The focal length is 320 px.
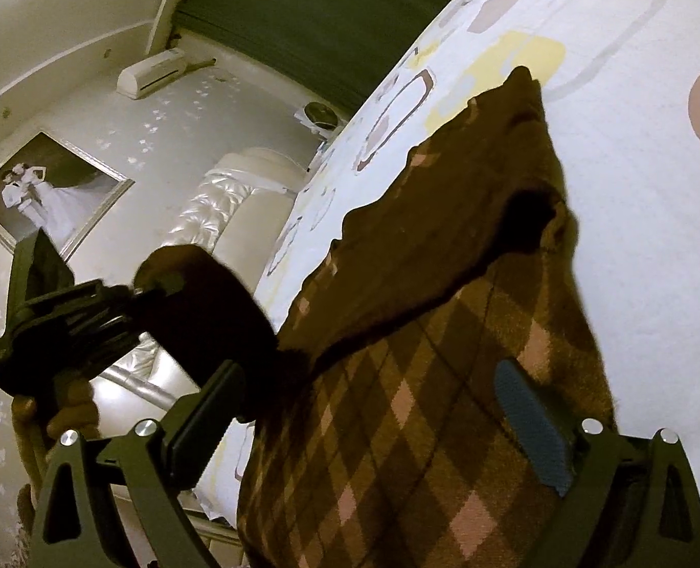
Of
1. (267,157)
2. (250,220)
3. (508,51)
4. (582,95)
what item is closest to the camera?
(582,95)

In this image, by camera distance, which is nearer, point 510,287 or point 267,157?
point 510,287

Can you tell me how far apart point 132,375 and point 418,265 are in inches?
44.77

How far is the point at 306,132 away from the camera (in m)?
2.511

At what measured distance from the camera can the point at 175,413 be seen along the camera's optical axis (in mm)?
75

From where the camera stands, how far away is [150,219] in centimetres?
151.2

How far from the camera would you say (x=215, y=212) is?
1.456m

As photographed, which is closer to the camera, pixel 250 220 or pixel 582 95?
pixel 582 95

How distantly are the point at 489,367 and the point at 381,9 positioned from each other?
2.850 m

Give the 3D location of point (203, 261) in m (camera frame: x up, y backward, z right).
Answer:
(0.015, -0.198, -0.100)

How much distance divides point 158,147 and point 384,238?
2.208 m

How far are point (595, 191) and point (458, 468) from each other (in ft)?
0.414

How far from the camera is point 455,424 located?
11.2 cm

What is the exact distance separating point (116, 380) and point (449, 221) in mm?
1189

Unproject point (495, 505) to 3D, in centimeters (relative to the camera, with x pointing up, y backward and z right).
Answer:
(-7.3, -7.6, 4.6)

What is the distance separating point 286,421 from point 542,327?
0.249 m

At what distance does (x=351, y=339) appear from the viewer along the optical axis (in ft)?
0.752

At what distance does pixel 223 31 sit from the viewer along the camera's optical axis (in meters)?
2.156

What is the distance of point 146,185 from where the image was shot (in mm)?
1583

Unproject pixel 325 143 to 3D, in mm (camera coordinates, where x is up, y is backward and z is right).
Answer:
(934, -1946, -174)

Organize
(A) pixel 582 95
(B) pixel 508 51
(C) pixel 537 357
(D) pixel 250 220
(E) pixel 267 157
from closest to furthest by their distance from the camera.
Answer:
(C) pixel 537 357, (A) pixel 582 95, (B) pixel 508 51, (D) pixel 250 220, (E) pixel 267 157

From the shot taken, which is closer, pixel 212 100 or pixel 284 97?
pixel 212 100

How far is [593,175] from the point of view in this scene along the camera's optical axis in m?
0.102
